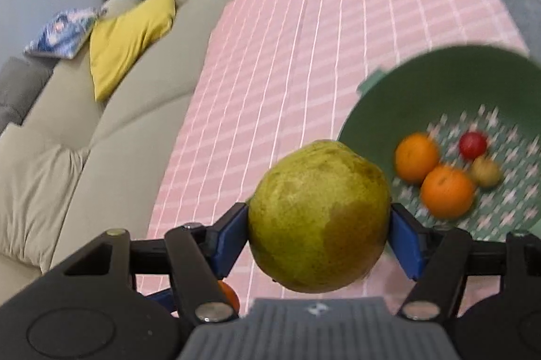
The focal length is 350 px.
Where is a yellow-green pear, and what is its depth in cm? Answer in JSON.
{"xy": [318, 219], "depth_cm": 11.4}
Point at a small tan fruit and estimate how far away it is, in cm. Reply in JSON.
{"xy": [486, 171], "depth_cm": 27.4}
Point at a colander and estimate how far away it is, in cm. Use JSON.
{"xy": [459, 73], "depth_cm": 31.3}
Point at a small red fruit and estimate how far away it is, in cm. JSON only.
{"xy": [472, 145], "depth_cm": 29.5}
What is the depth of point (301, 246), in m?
0.12
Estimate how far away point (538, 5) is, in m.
0.87
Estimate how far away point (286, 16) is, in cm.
72.4
